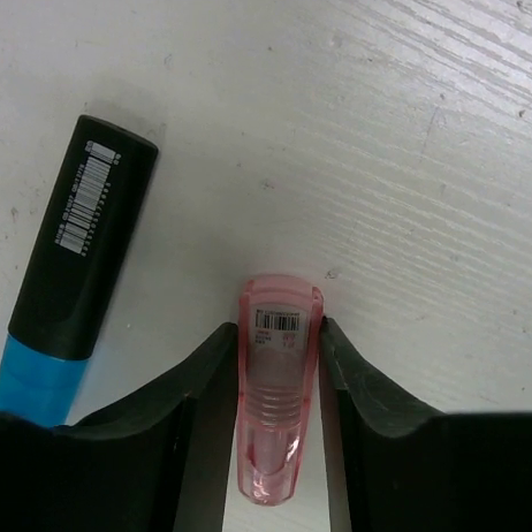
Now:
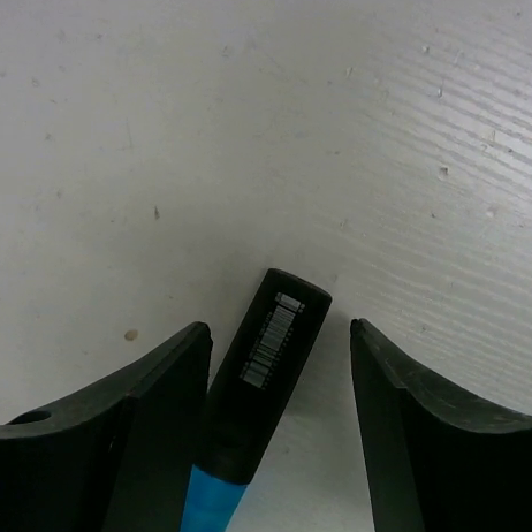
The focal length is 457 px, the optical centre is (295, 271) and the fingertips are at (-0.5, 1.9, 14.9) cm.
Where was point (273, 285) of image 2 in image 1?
[83, 133]
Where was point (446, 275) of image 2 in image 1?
[287, 121]
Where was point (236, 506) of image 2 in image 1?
[79, 381]
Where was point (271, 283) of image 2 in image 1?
[81, 132]
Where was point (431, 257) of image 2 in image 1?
[269, 99]
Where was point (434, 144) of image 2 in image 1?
out of view
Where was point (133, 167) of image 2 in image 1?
out of view
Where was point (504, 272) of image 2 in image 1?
[352, 116]
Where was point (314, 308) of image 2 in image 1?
[134, 159]
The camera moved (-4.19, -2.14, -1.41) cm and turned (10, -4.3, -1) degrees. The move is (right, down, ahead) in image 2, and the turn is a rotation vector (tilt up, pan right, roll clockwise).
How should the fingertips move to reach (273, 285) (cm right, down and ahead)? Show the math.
In image 1: (83, 133)
Lens distortion: small
Corrected for the turn = (83, 133) rotated by (-10, 4.3, 1) degrees = (132, 216)
Disparity in x = 132 - 273 = -141 px
Pixels from centre = 132 - 295 = -163 px
Depth = (focal length · move right - pixels from centre · move ahead) / disparity = (457 · (-4.19) - (-163) · (-1.41)) / (-141) = (-1914.83 - 229.83) / (-141) = -2144.66 / (-141) = 15.2 cm
Right of the camera = (x - centre x) · depth / focal length = (273 - 295) · 15.2 / 457 = -0.7 cm
Down from the camera = (y - centre y) · depth / focal length = (285 - 271) · 15.2 / 457 = 0.5 cm
From the fingertips = (right, down, depth) - fingertips = (-0.7, 0.5, 15.2) - (-0.5, 1.9, 14.9) = (-0.2, -1.4, 0.3) cm
Between the fingers? maybe
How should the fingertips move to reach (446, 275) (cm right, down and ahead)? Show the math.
In image 1: (287, 121)
Lens distortion: small
Corrected for the turn = (287, 121) rotated by (-10, 4.3, 1) degrees = (323, 205)
Disparity in x = 323 - 446 = -123 px
Pixels from centre = 323 - 295 = 28 px
Depth = (focal length · move right - pixels from centre · move ahead) / disparity = (457 · (-4.19) - 28 · (-1.41)) / (-123) = (-1914.83 - (-39.48)) / (-123) = -1875.35 / (-123) = 15.2 cm
Right of the camera = (x - centre x) · depth / focal length = (446 - 295) · 15.2 / 457 = 5.0 cm
Down from the camera = (y - centre y) · depth / focal length = (275 - 271) · 15.2 / 457 = 0.1 cm
From the fingertips = (right, down, depth) - fingertips = (5.0, 0.1, 15.2) - (-0.5, 1.9, 14.9) = (5.5, -1.8, 0.3) cm
Between the fingers? no
